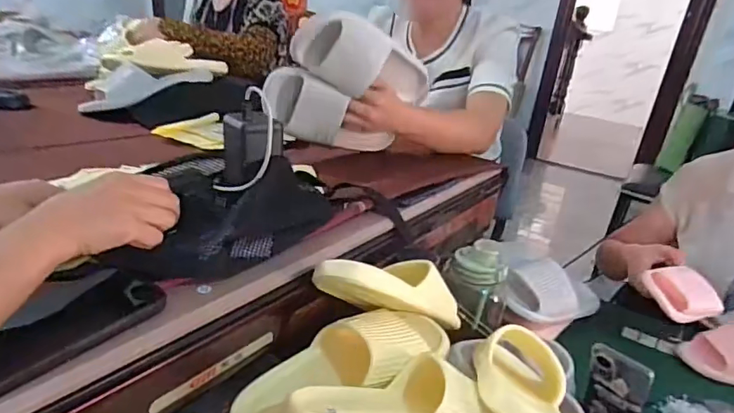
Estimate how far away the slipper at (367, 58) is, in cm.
86.2
